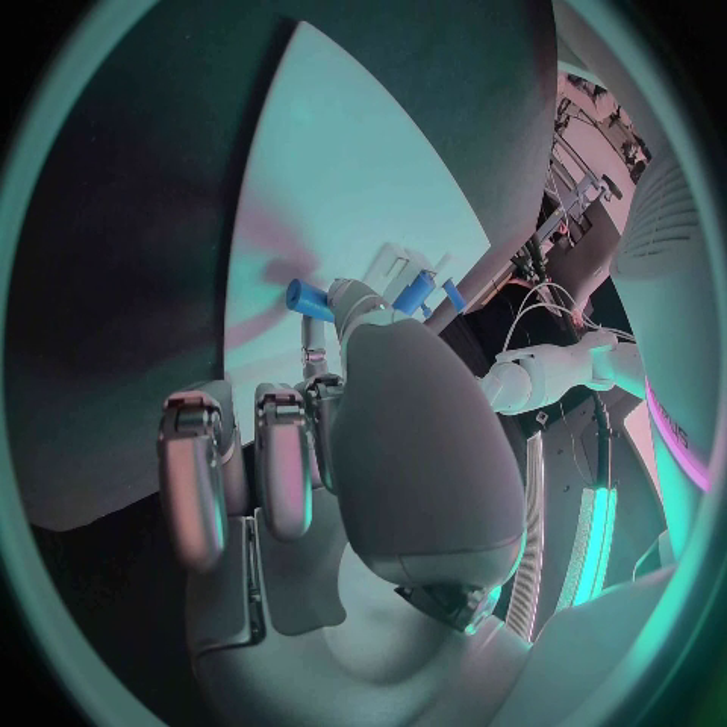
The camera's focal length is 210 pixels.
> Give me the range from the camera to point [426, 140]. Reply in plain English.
3.4 inches.
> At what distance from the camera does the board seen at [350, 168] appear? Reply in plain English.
3.2 inches or so.
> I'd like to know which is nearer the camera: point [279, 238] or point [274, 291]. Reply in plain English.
Point [279, 238] is closest.
